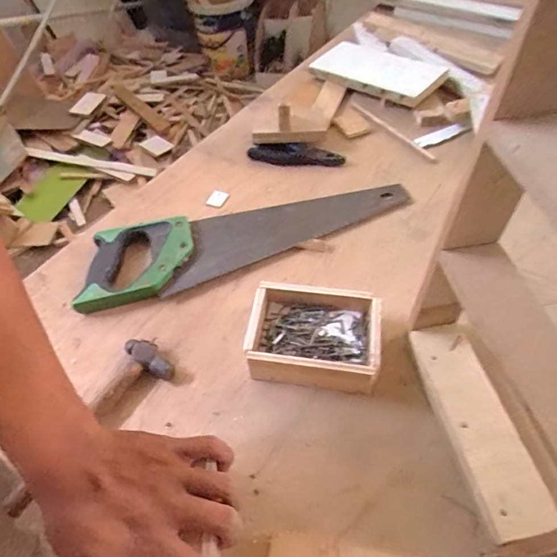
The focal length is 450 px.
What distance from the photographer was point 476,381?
1.330 ft

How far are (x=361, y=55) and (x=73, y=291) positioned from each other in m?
0.62

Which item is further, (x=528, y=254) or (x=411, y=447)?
(x=528, y=254)

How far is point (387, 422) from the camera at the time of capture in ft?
1.36

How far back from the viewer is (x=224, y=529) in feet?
1.07

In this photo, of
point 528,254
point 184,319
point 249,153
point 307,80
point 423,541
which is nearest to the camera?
point 423,541

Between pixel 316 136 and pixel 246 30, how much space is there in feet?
5.15

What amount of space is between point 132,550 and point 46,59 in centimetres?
258.2

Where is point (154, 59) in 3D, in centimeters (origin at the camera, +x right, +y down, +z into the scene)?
(-63.8, -112.3, 230.3)

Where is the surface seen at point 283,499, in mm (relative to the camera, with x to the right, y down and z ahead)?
(4, 193, 390)

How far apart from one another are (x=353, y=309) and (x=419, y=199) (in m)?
0.22

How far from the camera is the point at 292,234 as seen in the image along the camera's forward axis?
57.0cm

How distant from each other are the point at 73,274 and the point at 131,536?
1.160ft

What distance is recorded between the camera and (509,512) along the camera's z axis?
0.35 metres

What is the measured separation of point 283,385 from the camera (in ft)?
1.48

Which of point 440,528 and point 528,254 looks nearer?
point 440,528

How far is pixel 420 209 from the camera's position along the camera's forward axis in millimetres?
593

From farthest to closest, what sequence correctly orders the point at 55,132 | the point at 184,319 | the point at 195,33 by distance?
the point at 195,33 → the point at 55,132 → the point at 184,319

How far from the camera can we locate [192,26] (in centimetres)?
213.9

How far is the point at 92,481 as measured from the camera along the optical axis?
0.32m

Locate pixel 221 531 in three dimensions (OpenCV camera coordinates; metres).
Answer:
(-0.041, 0.184, 0.325)

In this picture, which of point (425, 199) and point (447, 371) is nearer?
point (447, 371)

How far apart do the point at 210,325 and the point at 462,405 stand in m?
0.26
